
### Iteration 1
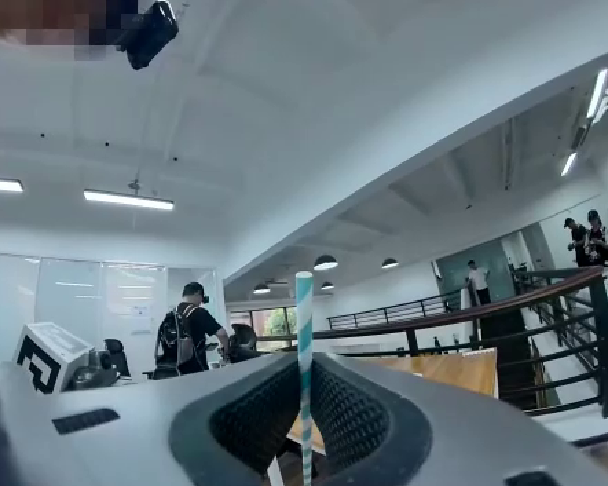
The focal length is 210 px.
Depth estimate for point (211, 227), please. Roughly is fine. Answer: The distance from the camera to point (211, 227) is 14 feet.

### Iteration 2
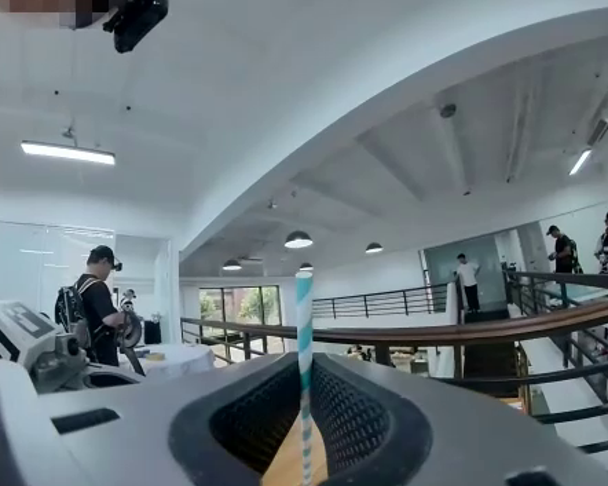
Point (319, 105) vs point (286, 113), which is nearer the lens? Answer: Comparing point (319, 105) and point (286, 113), the smaller distance from the camera belongs to point (319, 105).
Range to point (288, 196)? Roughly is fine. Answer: In this image, the depth of point (288, 196) is roughly 16 feet.
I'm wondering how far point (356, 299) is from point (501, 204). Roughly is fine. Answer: Straight-line distance, point (501, 204) to point (356, 299): 18 feet.

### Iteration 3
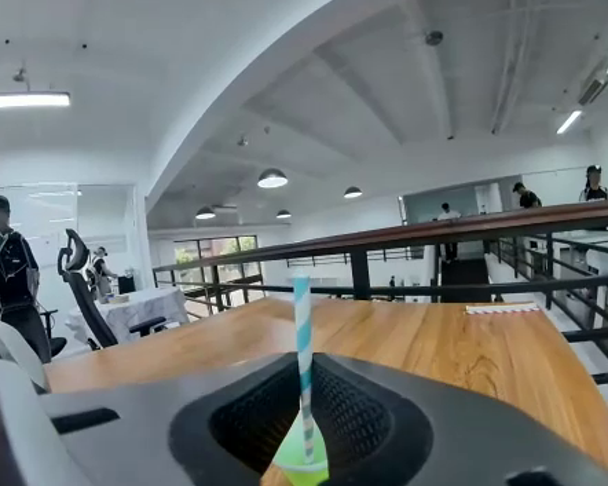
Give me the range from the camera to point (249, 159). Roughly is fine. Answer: The photo places point (249, 159) at a depth of 18 feet.
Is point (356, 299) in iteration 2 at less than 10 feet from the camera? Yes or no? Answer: no
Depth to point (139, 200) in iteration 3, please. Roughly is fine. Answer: The z-distance from the camera to point (139, 200) in iteration 3 is 10 feet.
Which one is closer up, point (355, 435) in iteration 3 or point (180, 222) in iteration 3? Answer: Of point (355, 435) in iteration 3 and point (180, 222) in iteration 3, the lower depth value goes to point (355, 435) in iteration 3.
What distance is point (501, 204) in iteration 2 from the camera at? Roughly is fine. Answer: The distance from the camera to point (501, 204) in iteration 2 is 15 feet.
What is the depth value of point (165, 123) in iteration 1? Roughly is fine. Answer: Point (165, 123) in iteration 1 sits 8 feet from the camera.
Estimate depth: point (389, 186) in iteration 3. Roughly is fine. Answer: The distance between the camera and point (389, 186) in iteration 3 comes out to 20 feet.
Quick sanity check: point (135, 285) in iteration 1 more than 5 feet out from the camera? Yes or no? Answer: yes
